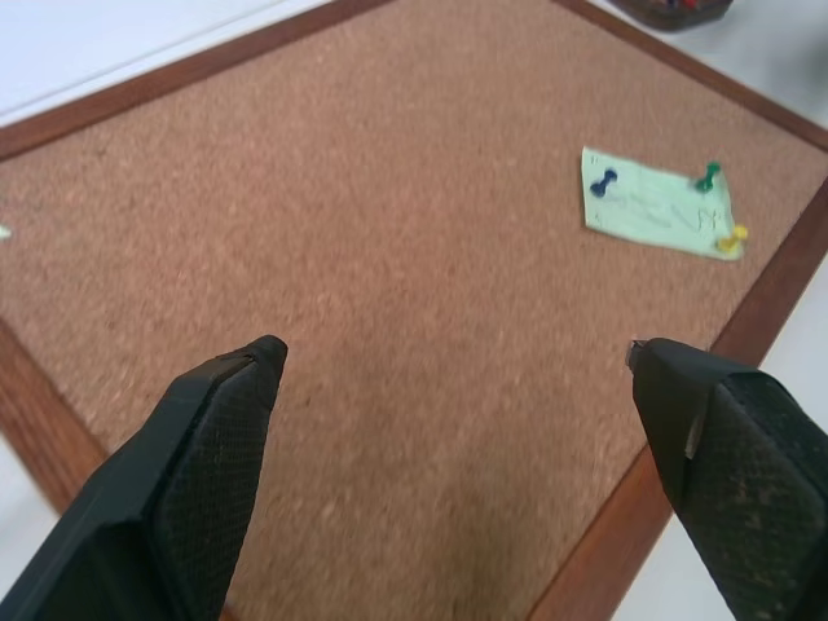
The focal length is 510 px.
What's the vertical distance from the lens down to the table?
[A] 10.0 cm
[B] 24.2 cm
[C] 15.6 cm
[C]
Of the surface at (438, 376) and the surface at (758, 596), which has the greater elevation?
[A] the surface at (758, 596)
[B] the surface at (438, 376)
[A]
